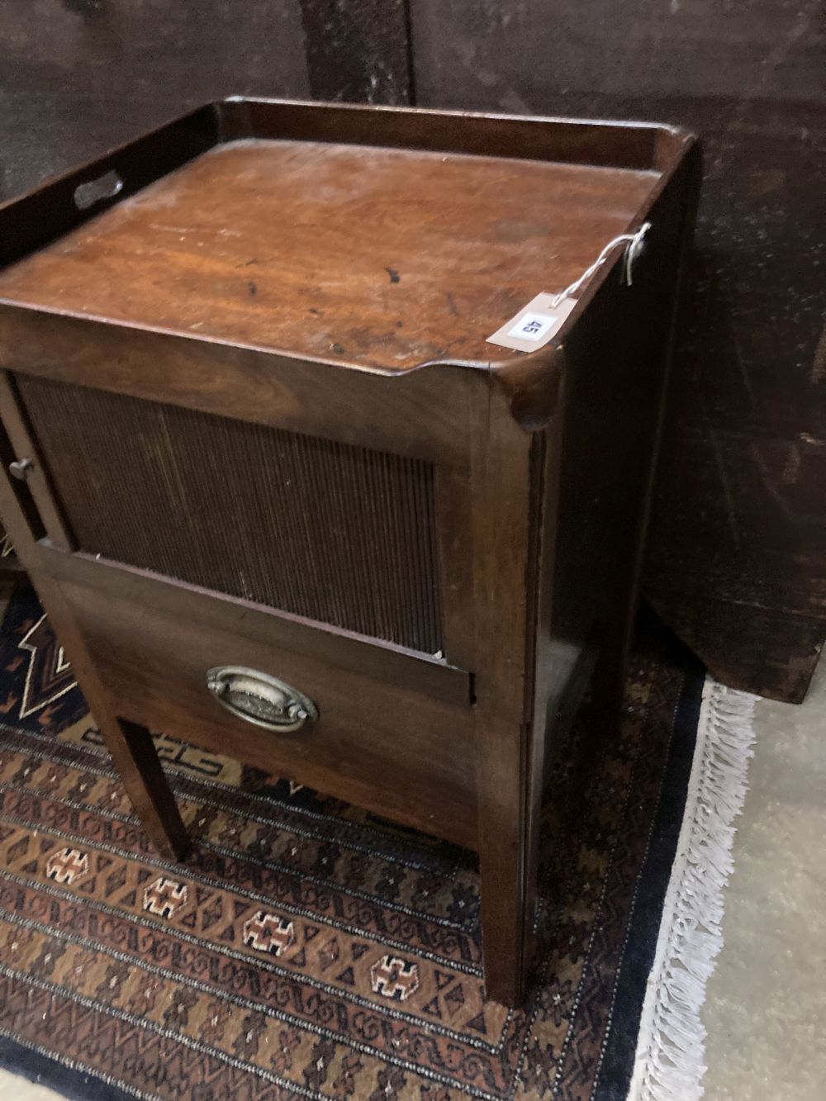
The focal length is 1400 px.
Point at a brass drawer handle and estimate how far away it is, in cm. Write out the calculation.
Pixel: (260, 698)
Edge pixels: (207, 676), (314, 721)
Apparent size = sqrt((314 - 207)^2 + (721 - 676)^2) = 116 px
Actual size: about 10.1 cm
Distance = focal length * actual size / apparent size = 1400 * 10.1 / 116 = 121.9 cm
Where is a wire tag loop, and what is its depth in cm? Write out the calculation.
Pixel: (606, 252)
Edge pixels: (553, 304), (650, 228)
Apparent size = sqrt((650 - 553)^2 + (304 - 228)^2) = 123 px
Actual size: about 9.2 cm
Distance = focal length * actual size / apparent size = 1400 * 9.2 / 123 = 104.7 cm
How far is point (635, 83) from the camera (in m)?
1.335
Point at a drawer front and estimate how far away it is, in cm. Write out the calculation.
Pixel: (326, 750)
Edge pixels: (62, 588), (475, 786)
Apparent size = sqrt((475 - 62)^2 + (786 - 588)^2) = 458 px
Actual size: about 40.0 cm
Distance = focal length * actual size / apparent size = 1400 * 40.0 / 458 = 122.3 cm
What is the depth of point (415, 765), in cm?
118.6
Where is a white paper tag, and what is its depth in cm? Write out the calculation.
Pixel: (534, 324)
Edge pixels: (488, 343), (575, 298)
Apparent size = sqrt((575 - 488)^2 + (343 - 298)^2) = 98 px
Actual size: about 6.8 cm
Distance = focal length * actual size / apparent size = 1400 * 6.8 / 98 = 97.1 cm
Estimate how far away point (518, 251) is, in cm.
111.6
